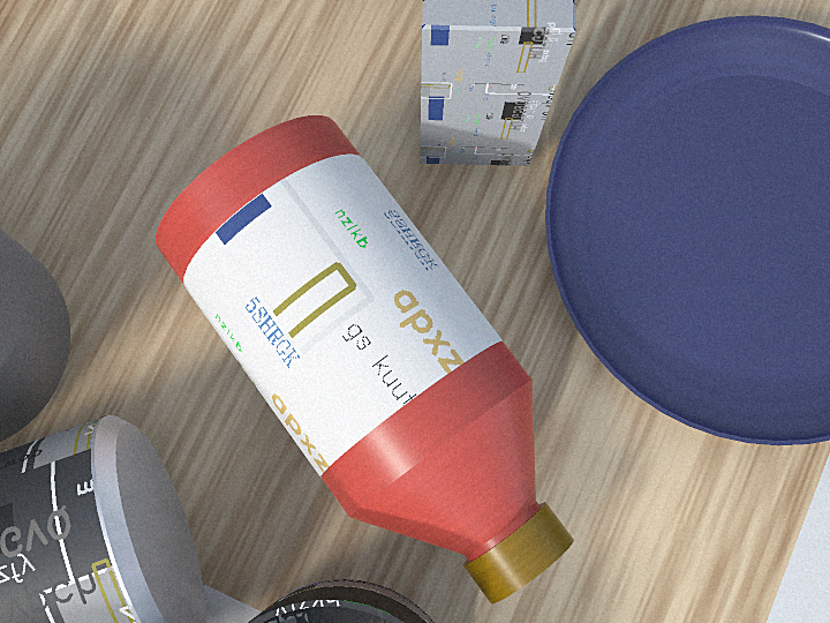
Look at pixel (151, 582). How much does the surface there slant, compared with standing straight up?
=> 1 deg
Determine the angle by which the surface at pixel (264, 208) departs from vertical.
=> 86 deg
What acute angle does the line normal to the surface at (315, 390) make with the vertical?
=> 35 deg
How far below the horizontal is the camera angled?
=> 80 deg
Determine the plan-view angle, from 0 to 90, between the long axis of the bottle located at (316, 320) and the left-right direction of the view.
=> 53 deg
